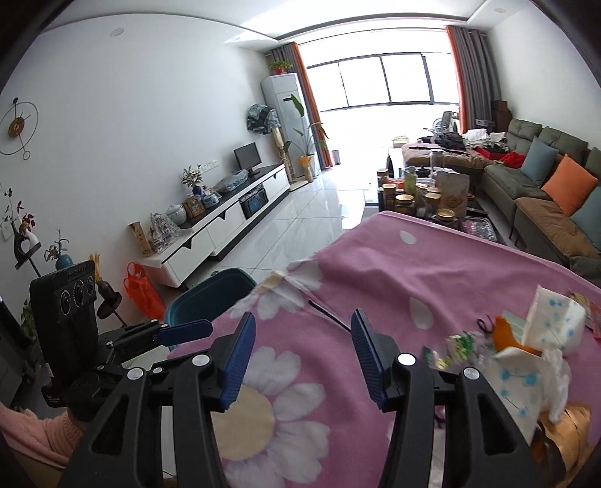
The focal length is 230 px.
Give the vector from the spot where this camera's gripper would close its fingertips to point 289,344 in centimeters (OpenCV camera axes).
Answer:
(-1.5, 5.0, 9.9)

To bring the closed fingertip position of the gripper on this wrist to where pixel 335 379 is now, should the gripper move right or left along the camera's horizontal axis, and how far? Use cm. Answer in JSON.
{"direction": "right", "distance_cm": 2.8}

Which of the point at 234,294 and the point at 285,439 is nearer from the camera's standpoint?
the point at 285,439

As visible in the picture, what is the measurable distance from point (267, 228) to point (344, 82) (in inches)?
144.32

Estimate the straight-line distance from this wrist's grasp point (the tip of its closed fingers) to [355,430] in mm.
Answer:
106

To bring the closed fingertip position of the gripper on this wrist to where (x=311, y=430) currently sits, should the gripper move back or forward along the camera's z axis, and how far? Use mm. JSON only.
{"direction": "forward", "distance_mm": 21}

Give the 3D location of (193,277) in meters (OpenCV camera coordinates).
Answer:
(-0.897, 0.145, 1.743)

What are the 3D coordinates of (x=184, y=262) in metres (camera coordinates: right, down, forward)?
(-0.877, 0.020, 1.566)

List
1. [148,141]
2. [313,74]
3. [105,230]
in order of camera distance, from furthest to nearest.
[313,74] > [148,141] > [105,230]

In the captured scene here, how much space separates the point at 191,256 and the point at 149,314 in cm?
55.6

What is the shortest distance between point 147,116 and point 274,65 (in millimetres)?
2155

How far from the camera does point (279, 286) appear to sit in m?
0.302

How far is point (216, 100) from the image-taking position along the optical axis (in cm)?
200.5

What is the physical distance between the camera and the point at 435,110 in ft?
10.493

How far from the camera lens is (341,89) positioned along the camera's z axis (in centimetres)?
364.8

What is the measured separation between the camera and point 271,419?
164 millimetres

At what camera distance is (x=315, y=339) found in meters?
0.226

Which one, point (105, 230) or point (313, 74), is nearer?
point (105, 230)

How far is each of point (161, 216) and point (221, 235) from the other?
55.2 centimetres

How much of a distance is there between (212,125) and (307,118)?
1.478 m

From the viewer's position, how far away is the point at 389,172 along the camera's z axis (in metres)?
1.375

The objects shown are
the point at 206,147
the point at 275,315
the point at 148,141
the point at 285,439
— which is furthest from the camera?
the point at 206,147

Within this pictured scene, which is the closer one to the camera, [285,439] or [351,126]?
[285,439]

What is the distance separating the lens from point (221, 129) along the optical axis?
215.7 cm

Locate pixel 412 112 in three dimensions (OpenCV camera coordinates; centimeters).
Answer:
(213.0, -287.4, 342.4)

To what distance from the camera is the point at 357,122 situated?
3.957 meters

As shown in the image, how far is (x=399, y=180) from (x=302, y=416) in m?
1.291
